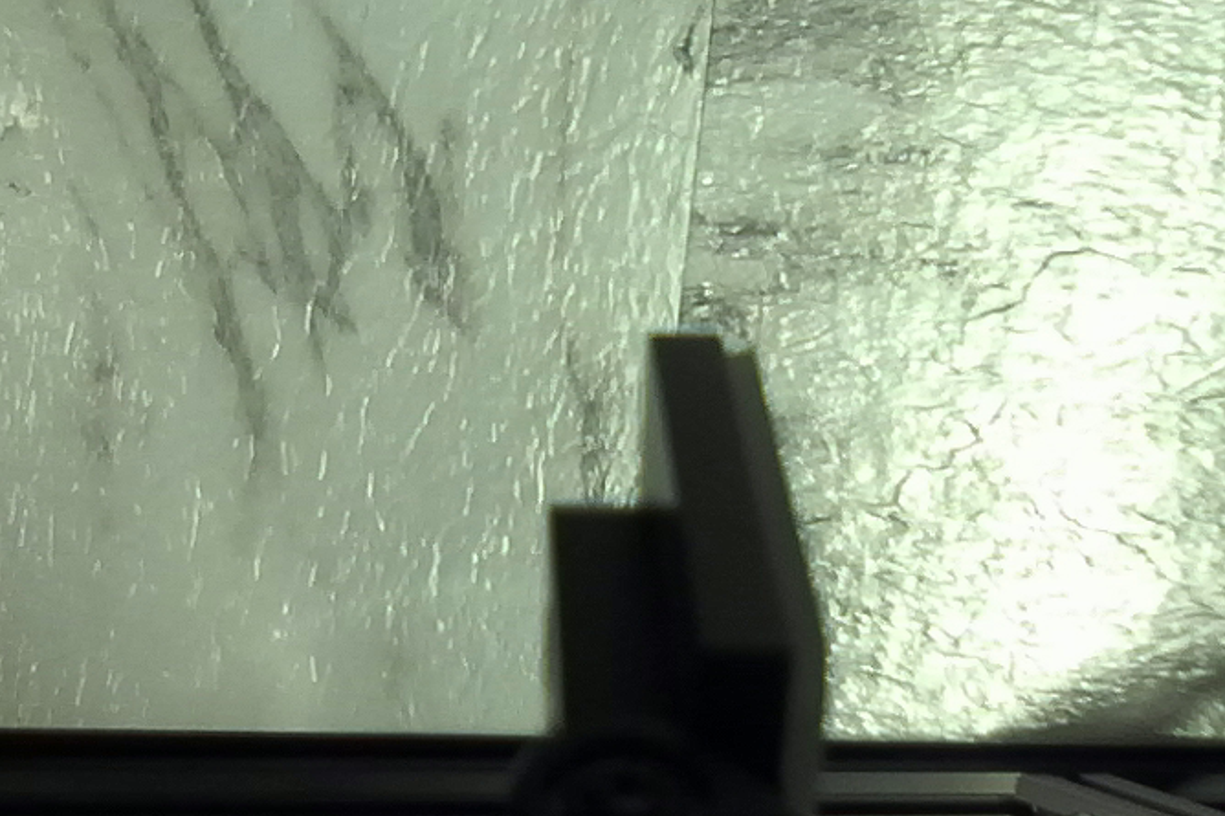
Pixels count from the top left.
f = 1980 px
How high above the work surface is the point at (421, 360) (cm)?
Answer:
Its height is 0.0 cm.
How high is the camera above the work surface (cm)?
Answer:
The camera is at 47.4 cm.
